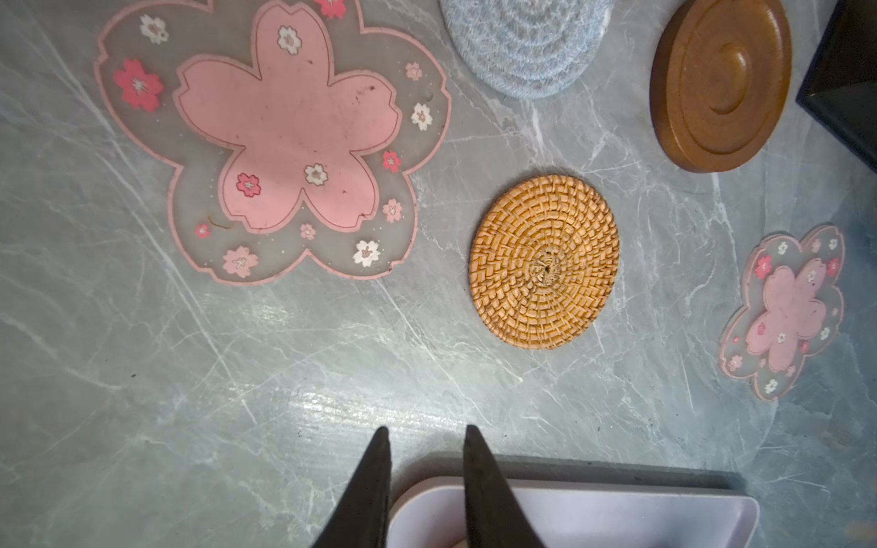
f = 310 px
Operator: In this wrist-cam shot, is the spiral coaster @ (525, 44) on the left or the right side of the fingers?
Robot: right
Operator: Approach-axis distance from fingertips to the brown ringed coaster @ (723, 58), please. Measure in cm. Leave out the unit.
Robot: 18
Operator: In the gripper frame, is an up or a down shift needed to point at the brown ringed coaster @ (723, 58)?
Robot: up
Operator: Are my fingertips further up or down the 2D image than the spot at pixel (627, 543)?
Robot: up
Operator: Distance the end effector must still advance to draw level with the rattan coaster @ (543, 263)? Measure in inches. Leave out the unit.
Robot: 5
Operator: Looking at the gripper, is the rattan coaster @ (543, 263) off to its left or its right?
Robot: right
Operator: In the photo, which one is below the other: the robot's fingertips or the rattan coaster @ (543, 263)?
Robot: the robot's fingertips
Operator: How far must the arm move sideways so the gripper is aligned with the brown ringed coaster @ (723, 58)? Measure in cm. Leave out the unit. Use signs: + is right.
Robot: 19
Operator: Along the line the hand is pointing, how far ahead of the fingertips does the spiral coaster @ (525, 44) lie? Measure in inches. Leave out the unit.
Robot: 5
